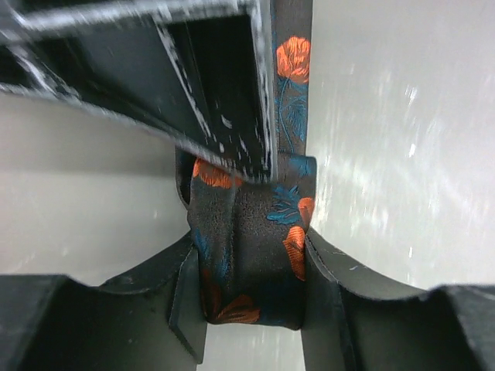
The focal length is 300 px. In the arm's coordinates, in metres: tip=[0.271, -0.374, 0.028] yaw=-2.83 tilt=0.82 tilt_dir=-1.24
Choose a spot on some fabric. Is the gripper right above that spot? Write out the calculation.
Fabric: pixel (248, 227)
Where the gripper would land: (253, 224)
Error right in the image ≈ 0.000 m
Error up in the image ≈ 0.006 m
Image right, in the arm's axes = (cos(yaw), sin(yaw)) = (cos(-2.83), sin(-2.83)) = (-0.952, -0.307)
Image up, in the arm's axes = (-sin(yaw), cos(yaw)) = (0.307, -0.952)
Move = error right * image right + error up * image up = 0.000 * (-0.952, -0.307) + 0.006 * (0.307, -0.952) = (0.002, -0.006) m
Goal = tip + move = (0.271, -0.374) + (0.002, -0.006) = (0.273, -0.380) m
Distance to move = sqrt(0.002^2 + (-0.006)^2) = 0.006 m
Lined up (within 0.02 m)? 0.006 < 0.02, so yes
